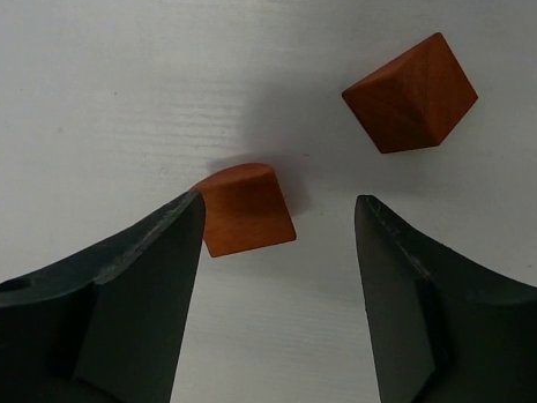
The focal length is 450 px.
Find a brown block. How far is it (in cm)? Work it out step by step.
Position in the image: (409, 104)
Opposite edges: (368, 132), (463, 72)
Apparent span = sqrt((463 - 368)^2 + (132 - 72)^2) = 112 px
Actual span: about 4.0 cm
Distance from the camera = focal length * actual span / apparent span = 450 * 4.0 / 112 = 16.1 cm
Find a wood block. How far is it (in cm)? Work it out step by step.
Position in the image: (247, 216)
Opposite edges: (235, 167), (252, 248)
Apparent span = sqrt((252 - 235)^2 + (248 - 167)^2) = 83 px
Actual span: about 3.2 cm
Distance from the camera = focal length * actual span / apparent span = 450 * 3.2 / 83 = 17.3 cm
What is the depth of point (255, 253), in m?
0.197
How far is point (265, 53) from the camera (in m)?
0.165
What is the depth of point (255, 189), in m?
0.166
